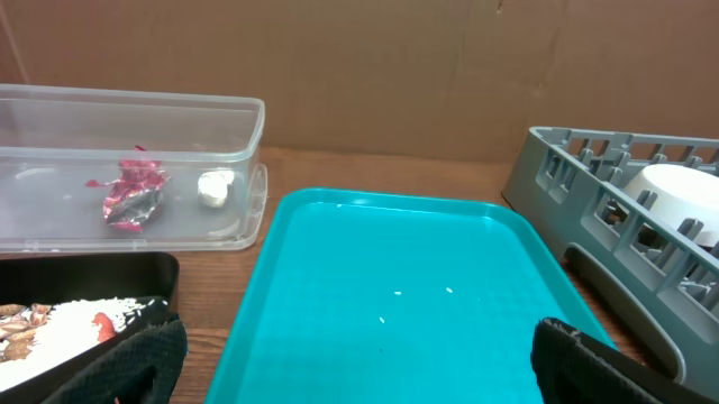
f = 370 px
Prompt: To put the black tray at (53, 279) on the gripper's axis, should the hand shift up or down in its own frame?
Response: In the tool frame, the vertical direction toward the black tray at (53, 279) is down.

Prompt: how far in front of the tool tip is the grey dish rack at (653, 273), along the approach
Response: 17.7 cm in the pointing direction.

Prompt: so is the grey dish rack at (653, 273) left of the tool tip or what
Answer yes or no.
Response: no

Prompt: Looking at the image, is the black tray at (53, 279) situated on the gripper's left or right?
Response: Confirmed: left.

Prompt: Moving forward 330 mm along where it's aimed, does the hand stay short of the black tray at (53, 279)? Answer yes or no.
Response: no

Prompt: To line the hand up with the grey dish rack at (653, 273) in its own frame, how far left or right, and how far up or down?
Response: It's 24.7 cm to the right and 11.5 cm down.

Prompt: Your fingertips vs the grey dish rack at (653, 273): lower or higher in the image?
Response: The fingertips are lower in the image.

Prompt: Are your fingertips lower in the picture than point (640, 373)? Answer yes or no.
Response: No.

